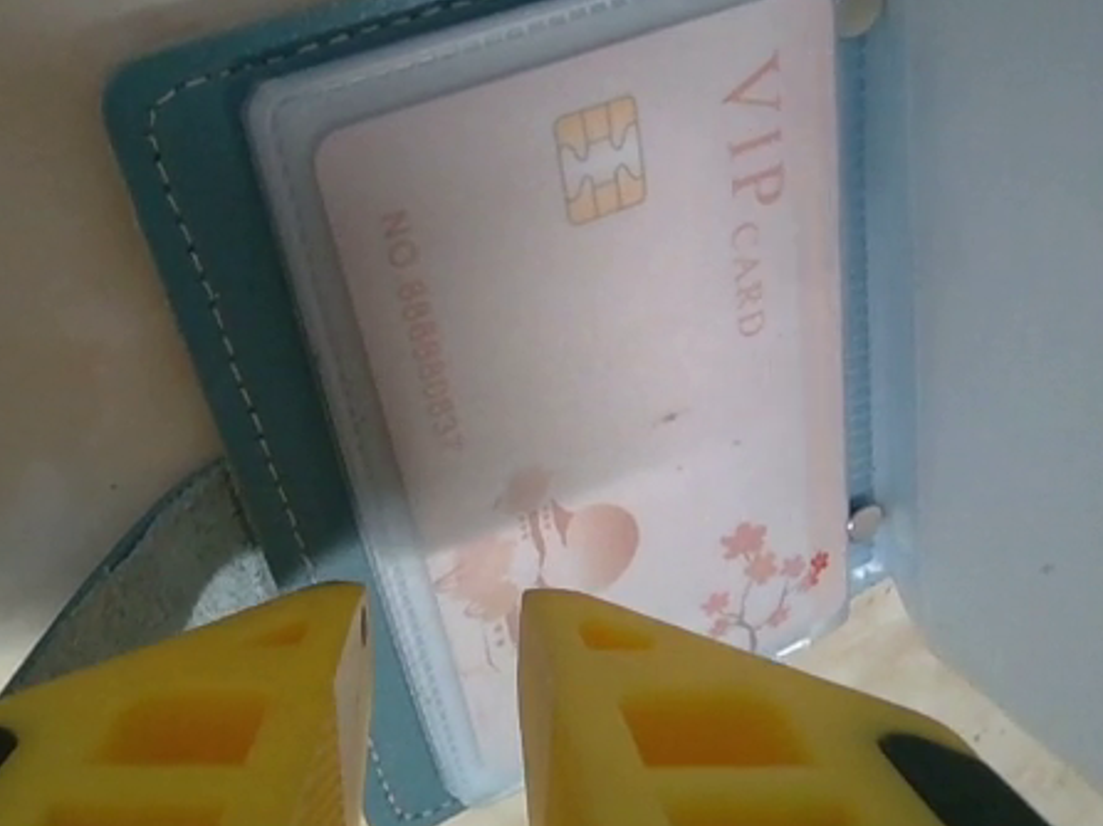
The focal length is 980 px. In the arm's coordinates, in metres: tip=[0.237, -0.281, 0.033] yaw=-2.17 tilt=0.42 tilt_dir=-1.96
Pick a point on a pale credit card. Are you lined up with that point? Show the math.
Pale credit card: at (589, 243)
Where the gripper would land: (408, 571)
Error right in the image ≈ 0.019 m
Error up in the image ≈ 0.034 m
Image right, in the arm's axes = (cos(yaw), sin(yaw)) = (cos(-2.17), sin(-2.17)) = (-0.564, -0.826)
Image up, in the arm's axes = (-sin(yaw), cos(yaw)) = (0.826, -0.564)
Move = error right * image right + error up * image up = 0.019 * (-0.564, -0.826) + 0.034 * (0.826, -0.564) = (0.017, -0.035) m
Target = tip + move = (0.237, -0.281) + (0.017, -0.035) = (0.254, -0.316) m
Distance to move = sqrt(0.017^2 + (-0.035)^2) = 0.039 m
Lined up (within 0.02 m)? 0.039 >= 0.02, so no
